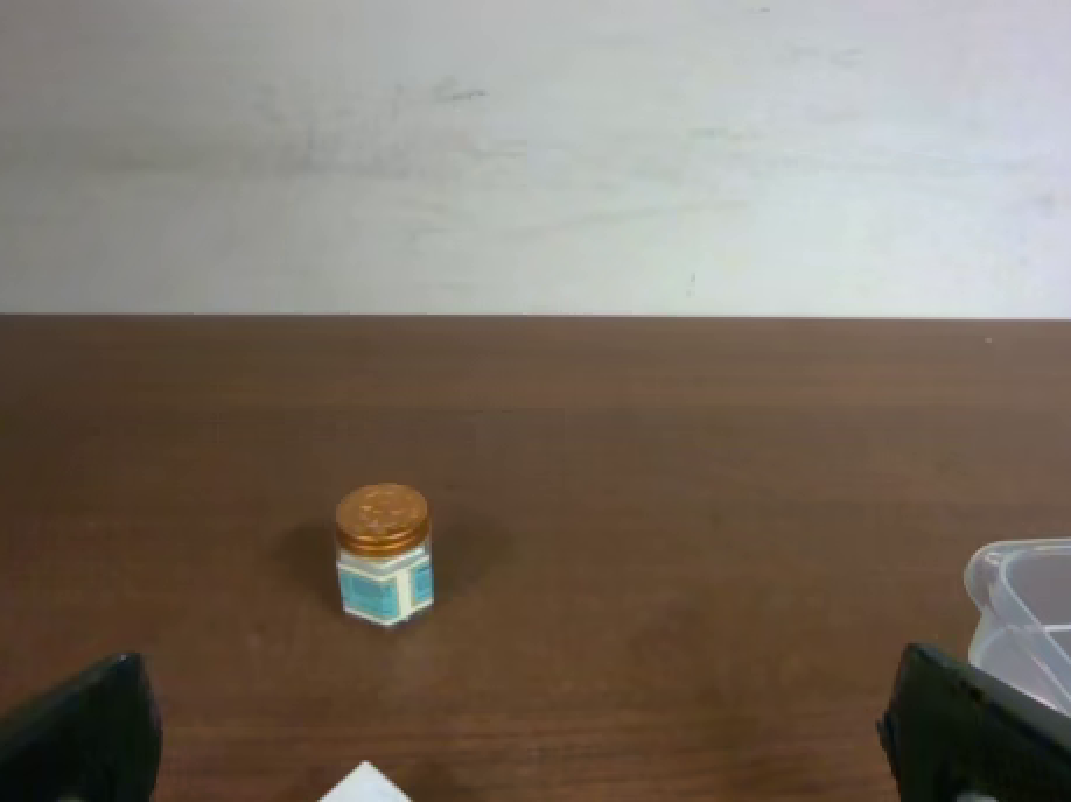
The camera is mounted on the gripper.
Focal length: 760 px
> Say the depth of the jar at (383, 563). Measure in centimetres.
31
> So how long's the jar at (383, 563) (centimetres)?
6
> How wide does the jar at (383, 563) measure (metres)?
0.04
